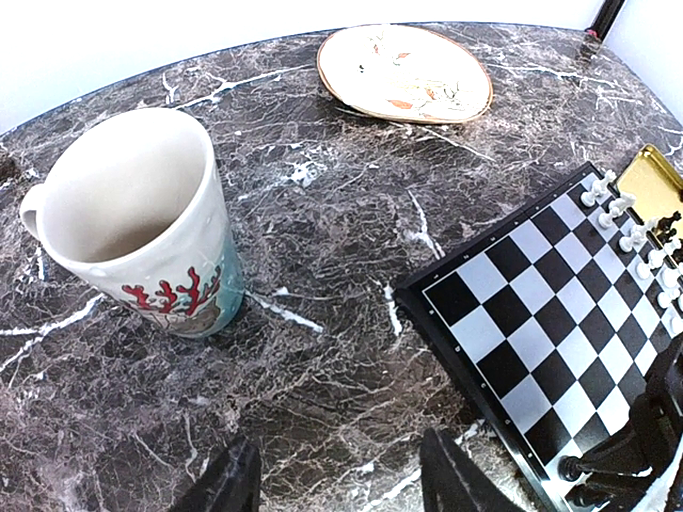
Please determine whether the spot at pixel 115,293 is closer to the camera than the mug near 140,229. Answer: Yep
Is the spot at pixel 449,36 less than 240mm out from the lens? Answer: Nope
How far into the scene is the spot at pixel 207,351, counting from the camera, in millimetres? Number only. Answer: 246
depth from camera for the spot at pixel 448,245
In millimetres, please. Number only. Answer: 291
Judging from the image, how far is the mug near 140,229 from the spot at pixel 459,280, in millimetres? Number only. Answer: 225
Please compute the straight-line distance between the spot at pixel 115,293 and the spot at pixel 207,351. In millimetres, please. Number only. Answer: 111
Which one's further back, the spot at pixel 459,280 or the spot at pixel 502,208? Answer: spot at pixel 502,208
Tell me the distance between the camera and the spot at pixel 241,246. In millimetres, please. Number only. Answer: 284
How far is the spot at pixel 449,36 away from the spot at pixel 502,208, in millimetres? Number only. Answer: 309
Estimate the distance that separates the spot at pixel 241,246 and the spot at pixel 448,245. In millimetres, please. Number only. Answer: 168
